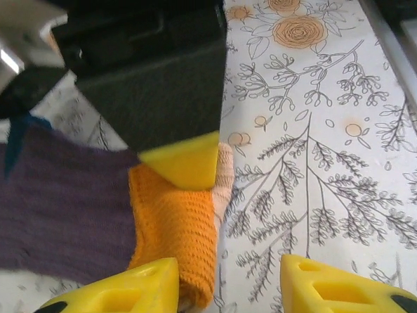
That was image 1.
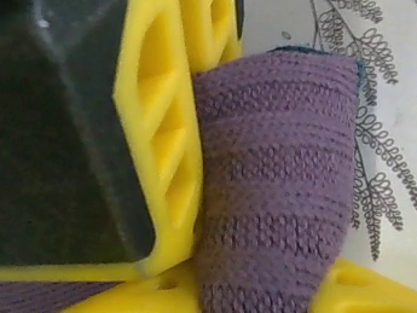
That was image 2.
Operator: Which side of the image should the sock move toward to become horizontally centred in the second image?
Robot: left
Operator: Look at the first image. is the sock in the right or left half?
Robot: left
